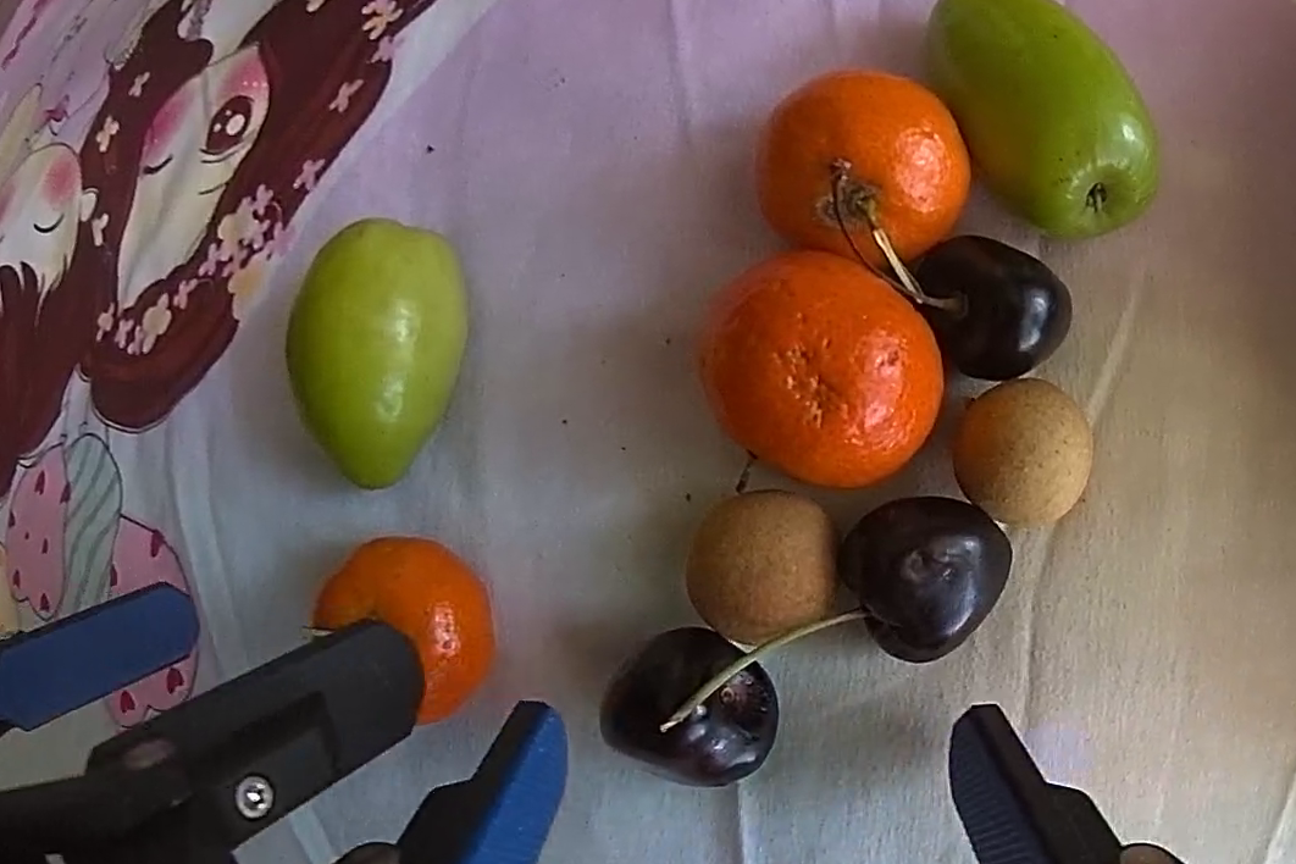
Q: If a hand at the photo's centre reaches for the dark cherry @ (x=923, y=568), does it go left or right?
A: Right
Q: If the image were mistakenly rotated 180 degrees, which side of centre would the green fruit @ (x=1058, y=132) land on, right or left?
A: Left
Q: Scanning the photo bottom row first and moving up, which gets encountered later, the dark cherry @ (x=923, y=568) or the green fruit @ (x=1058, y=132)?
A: The green fruit
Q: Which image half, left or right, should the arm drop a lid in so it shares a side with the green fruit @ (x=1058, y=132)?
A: Right
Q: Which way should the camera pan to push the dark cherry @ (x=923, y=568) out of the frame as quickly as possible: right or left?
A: Left
